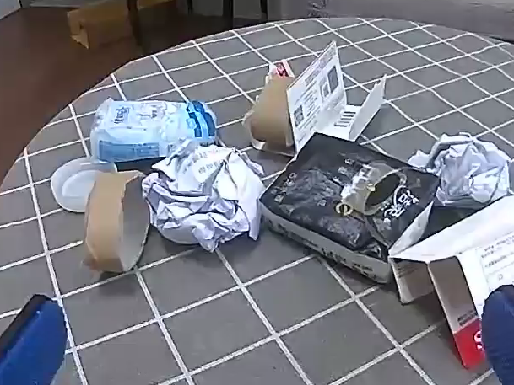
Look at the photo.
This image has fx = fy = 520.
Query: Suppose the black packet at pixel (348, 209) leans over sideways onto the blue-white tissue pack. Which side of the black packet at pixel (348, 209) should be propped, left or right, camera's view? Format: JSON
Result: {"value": "left"}
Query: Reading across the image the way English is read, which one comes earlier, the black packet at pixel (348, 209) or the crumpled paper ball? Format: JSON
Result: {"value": "the crumpled paper ball"}
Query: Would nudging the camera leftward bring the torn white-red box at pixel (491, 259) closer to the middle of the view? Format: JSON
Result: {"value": "no"}
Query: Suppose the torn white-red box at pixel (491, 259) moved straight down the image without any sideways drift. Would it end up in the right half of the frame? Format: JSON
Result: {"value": "yes"}
